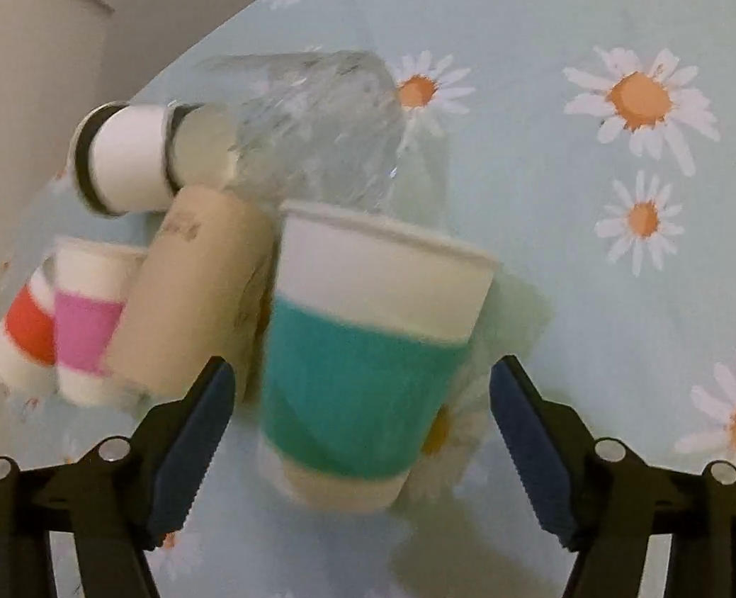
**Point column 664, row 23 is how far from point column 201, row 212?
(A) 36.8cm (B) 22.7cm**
(B) 22.7cm

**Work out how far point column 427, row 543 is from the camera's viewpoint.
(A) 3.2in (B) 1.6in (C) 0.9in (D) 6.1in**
(D) 6.1in

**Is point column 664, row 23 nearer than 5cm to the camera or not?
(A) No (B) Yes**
(A) No

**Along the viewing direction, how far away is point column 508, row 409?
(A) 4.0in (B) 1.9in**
(A) 4.0in

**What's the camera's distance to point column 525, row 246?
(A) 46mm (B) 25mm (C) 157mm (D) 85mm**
(C) 157mm

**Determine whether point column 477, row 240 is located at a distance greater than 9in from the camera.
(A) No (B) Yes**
(A) No

